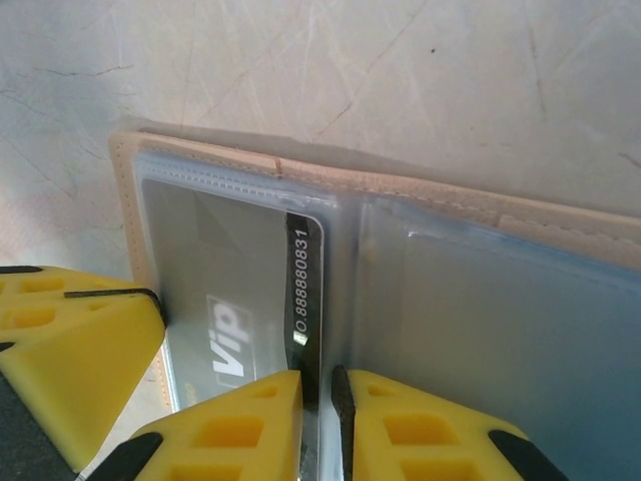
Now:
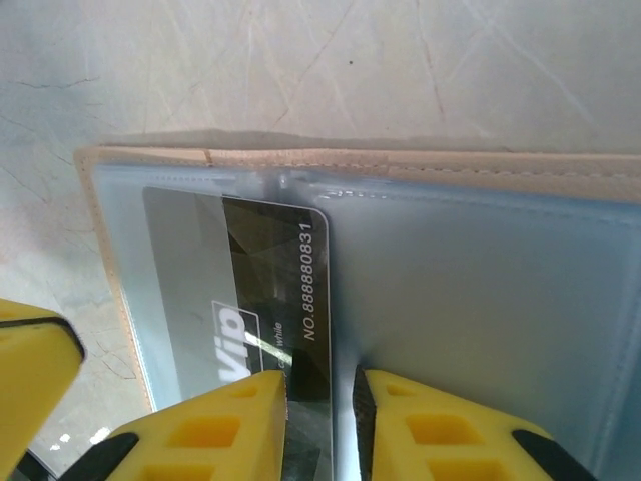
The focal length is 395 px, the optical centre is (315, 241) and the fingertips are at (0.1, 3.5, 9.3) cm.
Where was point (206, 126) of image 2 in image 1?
[253, 121]
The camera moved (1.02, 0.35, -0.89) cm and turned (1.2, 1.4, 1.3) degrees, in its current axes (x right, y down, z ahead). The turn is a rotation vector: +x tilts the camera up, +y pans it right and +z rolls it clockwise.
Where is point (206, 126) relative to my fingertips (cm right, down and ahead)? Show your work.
Match in image 1: (253, 121)
Lens distortion: small
With the camera's turn undone = (253, 121) rotated by (-1.2, -1.4, -1.3) degrees = (241, 131)
Shift in x = 241 − 206 = 35 px
Pixels from centre = 241 − 315 = -74 px
Depth = (focal length × move right − pixels from centre × move ahead) ÷ shift = (395 × 1.02 − (-74) × (-0.89)) ÷ 35 = (402.9 − 65.86) ÷ 35 = 337.04 ÷ 35 = 9.6 cm
Right of the camera = (x − centre x) × depth ÷ focal length = (206 − 315) × 9.6 ÷ 395 = -2.6 cm
Down from the camera = (y − centre y) × depth ÷ focal length = (126 − 241) × 9.6 ÷ 395 = -2.8 cm
Offset = (right, down, depth) − fingertips = (-2.6, -2.8, 9.6) − (0.1, 3.5, 9.3) = (-2.7, -6.3, 0.3) cm
Between the fingers? no
